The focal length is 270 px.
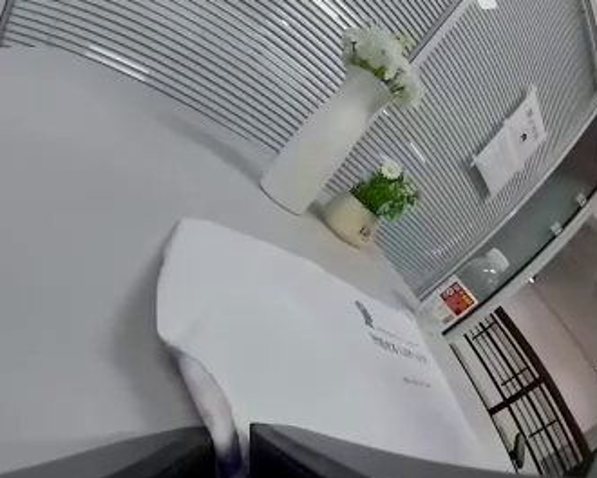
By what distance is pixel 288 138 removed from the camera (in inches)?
35.81

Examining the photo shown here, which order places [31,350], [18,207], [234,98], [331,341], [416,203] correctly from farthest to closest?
[416,203] → [234,98] → [331,341] → [18,207] → [31,350]

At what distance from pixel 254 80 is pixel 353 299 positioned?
0.739m

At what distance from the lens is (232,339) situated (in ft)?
0.440

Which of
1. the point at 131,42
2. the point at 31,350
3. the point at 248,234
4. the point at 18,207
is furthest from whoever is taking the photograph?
the point at 131,42

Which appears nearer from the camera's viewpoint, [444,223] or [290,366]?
[290,366]

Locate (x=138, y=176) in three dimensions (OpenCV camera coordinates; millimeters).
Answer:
(-144, -63, 225)

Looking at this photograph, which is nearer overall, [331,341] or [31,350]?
[31,350]

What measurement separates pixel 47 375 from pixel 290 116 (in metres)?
0.921

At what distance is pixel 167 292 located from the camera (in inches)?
5.30

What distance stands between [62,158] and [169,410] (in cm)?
21.1

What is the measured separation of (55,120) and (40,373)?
10.79 inches

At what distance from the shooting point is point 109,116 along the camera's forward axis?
301 mm

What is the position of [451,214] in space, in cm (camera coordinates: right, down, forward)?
(77.9, -13.9, 138.3)

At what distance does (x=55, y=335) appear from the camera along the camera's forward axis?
76 mm

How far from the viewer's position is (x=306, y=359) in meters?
0.157

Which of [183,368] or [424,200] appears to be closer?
[183,368]

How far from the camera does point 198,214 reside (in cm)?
24.0

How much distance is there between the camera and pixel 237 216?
0.975 feet

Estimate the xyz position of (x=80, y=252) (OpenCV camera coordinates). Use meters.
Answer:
(-0.116, 0.003, 0.117)

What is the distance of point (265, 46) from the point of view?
725 millimetres

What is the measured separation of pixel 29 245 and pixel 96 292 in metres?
0.045

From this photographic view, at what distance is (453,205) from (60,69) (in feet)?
5.072
